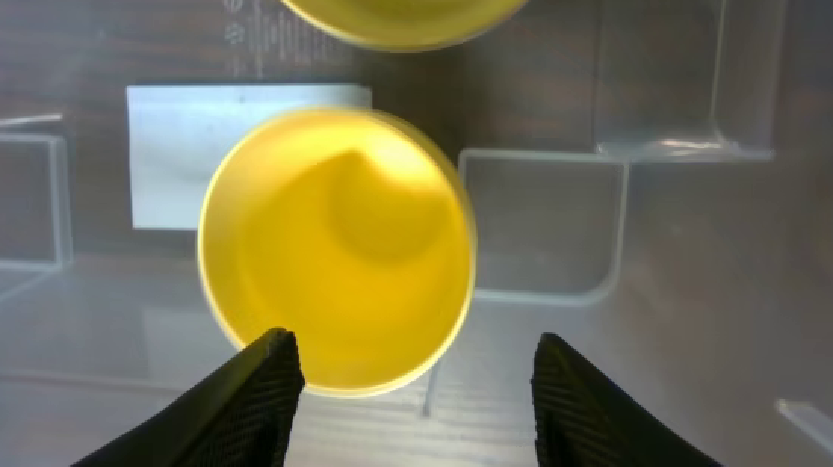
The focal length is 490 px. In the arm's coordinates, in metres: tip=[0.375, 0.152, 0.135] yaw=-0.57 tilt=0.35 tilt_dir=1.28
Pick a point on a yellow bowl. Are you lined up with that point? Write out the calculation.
Yellow bowl: pixel (339, 222)
Going straight down, the gripper lands at: (439, 244)
Error right in the image ~ -0.045 m
Error up in the image ~ 0.009 m
Image right, in the arm's axes = (cos(yaw), sin(yaw)) = (cos(-0.57), sin(-0.57)) = (0.842, -0.540)
Image up, in the arm's axes = (-sin(yaw), cos(yaw)) = (0.540, 0.842)
Move = error right * image right + error up * image up = -0.045 * (0.842, -0.540) + 0.009 * (0.540, 0.842) = (-0.033, 0.032) m
Target = tip + move = (0.375, 0.152) + (-0.033, 0.032) = (0.342, 0.184) m
Distance to move = sqrt((-0.033)**2 + 0.032**2) = 0.046 m
Lined up (within 0.02 m)? 0.046 >= 0.02, so no
